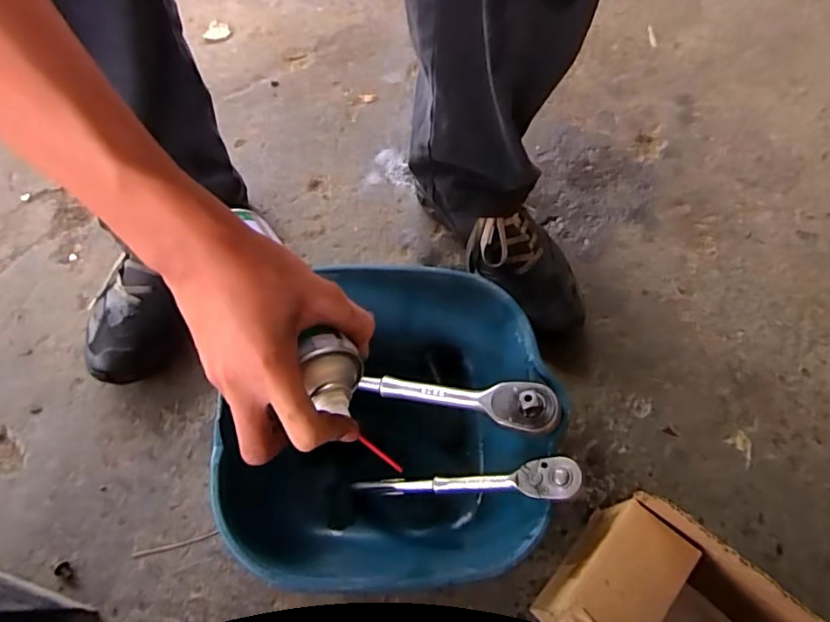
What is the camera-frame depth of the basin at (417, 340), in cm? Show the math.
Edges: (213, 425), (566, 423)
Actual size parallel to the image plane ≈ 29.7 cm
Apparent size = √((566 − 213)² + (425 − 423)²) = 353 px
Focal length ≈ 530 px
Depth = focal length × actual size ÷ apparent size = 530 × 29.7 ÷ 353 = 44.6 cm
